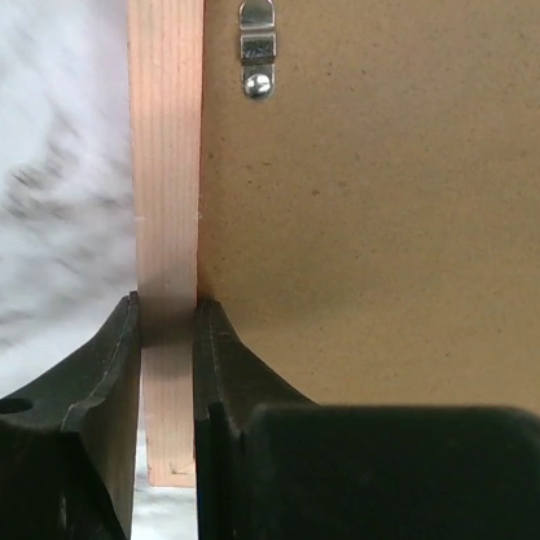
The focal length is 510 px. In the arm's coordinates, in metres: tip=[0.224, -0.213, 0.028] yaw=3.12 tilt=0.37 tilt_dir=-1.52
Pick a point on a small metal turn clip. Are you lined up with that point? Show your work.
Small metal turn clip: pixel (257, 47)
Where the gripper would land: (176, 292)
Gap right in the image ≈ 0.020 m
Gap up in the image ≈ 0.072 m
Image right, in the arm's axes = (cos(yaw), sin(yaw)) = (cos(3.12), sin(3.12)) = (-1.000, 0.022)
Image up, in the arm's axes = (-sin(yaw), cos(yaw)) = (-0.022, -1.000)
Move = gap right × image right + gap up × image up = 0.020 × (-1.000, 0.022) + 0.072 × (-0.022, -1.000) = (-0.022, -0.072) m
Goal = tip + move = (0.224, -0.213) + (-0.022, -0.072) = (0.202, -0.285) m
Length of the move = √((-0.022)² + (-0.072)²) = 0.075 m
Lined up (within 0.02 m)? 0.075 ≥ 0.02, so no
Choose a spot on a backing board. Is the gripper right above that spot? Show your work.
Backing board: pixel (400, 192)
Where the gripper would land: (176, 292)
Gap right in the image ≈ 0.060 m
Gap up in the image ≈ 0.036 m
Image right, in the arm's axes = (cos(yaw), sin(yaw)) = (cos(3.12), sin(3.12)) = (-1.000, 0.022)
Image up, in the arm's axes = (-sin(yaw), cos(yaw)) = (-0.022, -1.000)
Move = gap right × image right + gap up × image up = 0.060 × (-1.000, 0.022) + 0.036 × (-0.022, -1.000) = (-0.061, -0.035) m
Goal = tip + move = (0.224, -0.213) + (-0.061, -0.035) = (0.163, -0.248) m
Length of the move = √((-0.061)² + (-0.035)²) = 0.070 m
Lined up (within 0.02 m)? 0.070 ≥ 0.02, so no
